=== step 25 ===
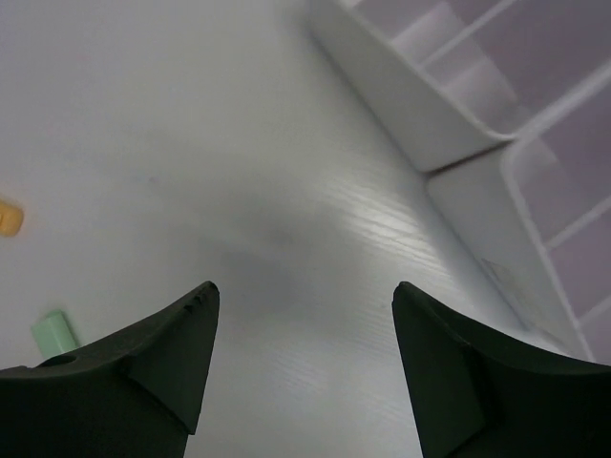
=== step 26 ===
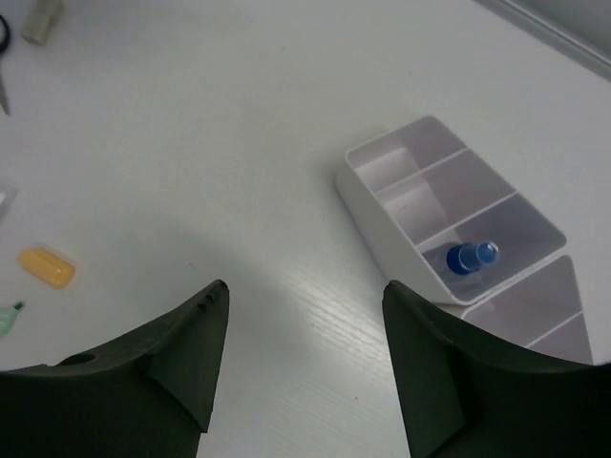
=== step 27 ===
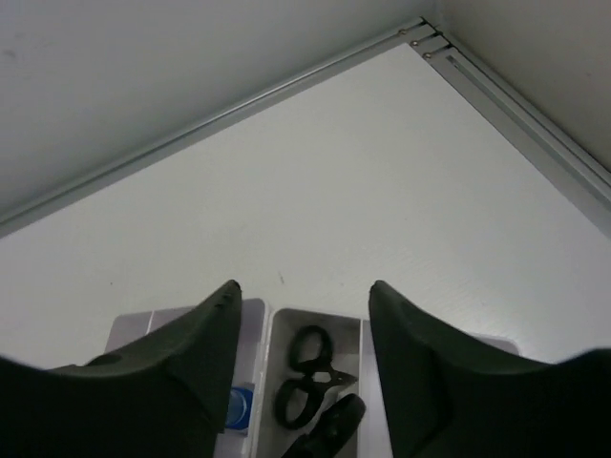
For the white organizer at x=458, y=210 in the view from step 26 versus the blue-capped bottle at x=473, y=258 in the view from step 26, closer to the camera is the blue-capped bottle.
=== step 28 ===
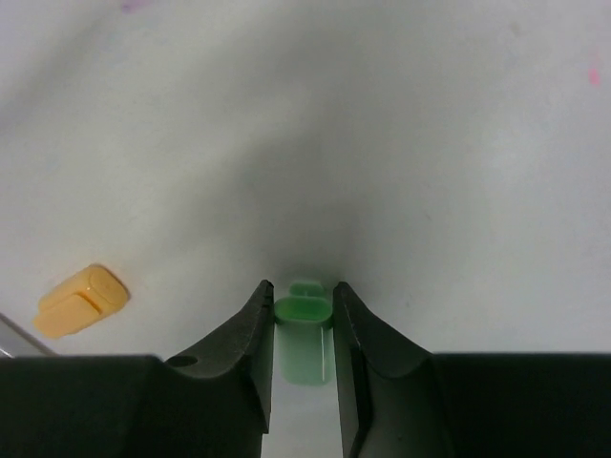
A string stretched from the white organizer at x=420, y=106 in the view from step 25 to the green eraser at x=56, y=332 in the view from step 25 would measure 0.302 m.
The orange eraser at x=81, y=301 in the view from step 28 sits 0.159 m from the camera.
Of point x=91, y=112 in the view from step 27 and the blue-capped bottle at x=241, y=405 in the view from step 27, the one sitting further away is point x=91, y=112 in the view from step 27.
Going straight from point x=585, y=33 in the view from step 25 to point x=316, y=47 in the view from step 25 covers 0.166 m.
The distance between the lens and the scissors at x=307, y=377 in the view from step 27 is 0.210 m.
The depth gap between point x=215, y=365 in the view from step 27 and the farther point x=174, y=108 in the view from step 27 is 0.376 m.
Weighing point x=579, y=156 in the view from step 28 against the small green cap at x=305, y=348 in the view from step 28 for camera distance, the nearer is point x=579, y=156 in the view from step 28.
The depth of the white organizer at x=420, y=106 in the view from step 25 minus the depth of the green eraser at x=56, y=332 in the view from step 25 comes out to -0.099 m.
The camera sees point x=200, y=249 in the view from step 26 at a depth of 0.363 m.
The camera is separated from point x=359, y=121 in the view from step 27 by 0.429 m.
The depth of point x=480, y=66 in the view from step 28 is 0.101 m.
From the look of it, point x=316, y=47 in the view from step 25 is 0.276 m from the camera.
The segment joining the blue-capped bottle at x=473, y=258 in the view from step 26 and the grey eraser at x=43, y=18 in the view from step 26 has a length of 0.470 m.
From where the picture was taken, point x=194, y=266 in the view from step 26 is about 0.360 m away.
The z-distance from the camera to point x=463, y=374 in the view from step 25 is 0.082 m.
